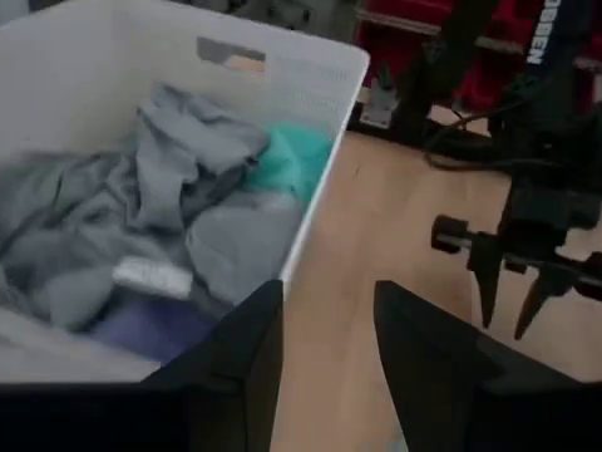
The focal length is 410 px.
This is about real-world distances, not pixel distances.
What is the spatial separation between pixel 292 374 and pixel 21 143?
0.327m

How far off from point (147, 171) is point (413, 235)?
0.347 m

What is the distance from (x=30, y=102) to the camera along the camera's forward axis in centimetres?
36.4

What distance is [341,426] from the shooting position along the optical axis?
35.4 centimetres

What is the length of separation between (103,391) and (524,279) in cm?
57.4

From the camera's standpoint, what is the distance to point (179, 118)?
38.5cm

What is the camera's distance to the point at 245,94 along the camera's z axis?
461mm

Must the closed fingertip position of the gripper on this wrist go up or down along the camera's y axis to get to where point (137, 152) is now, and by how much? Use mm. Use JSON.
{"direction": "up", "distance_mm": 89}

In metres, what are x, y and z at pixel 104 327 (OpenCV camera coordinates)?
(-0.155, 0.080, 0.315)

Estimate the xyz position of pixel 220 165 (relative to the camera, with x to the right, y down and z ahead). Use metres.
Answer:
(-0.071, -0.053, 0.355)

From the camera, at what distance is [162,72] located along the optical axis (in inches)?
18.45

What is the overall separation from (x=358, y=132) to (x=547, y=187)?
0.364 m

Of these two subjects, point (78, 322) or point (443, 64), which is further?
point (443, 64)

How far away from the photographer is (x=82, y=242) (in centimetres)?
33.7

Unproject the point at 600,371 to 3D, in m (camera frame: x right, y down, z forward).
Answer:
(0.322, 0.156, 0.436)

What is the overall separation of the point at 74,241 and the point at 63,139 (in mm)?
136

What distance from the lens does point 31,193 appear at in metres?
0.369

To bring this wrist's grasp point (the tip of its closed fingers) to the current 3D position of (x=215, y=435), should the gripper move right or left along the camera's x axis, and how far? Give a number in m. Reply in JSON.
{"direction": "left", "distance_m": 0.018}

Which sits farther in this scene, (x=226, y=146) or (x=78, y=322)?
(x=226, y=146)

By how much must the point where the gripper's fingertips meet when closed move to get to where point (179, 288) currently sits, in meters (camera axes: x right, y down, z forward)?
(-0.102, 0.028, 0.204)

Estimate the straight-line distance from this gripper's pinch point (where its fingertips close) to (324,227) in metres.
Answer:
0.422

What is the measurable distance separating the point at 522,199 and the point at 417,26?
5.724 feet

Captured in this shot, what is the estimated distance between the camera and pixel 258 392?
0.227ft

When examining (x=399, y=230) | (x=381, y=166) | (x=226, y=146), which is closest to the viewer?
(x=226, y=146)

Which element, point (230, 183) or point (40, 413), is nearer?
point (40, 413)

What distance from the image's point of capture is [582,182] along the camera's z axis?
1.271ft

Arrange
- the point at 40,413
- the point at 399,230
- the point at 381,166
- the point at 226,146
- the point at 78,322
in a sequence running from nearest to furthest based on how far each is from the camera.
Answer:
the point at 40,413, the point at 78,322, the point at 226,146, the point at 399,230, the point at 381,166
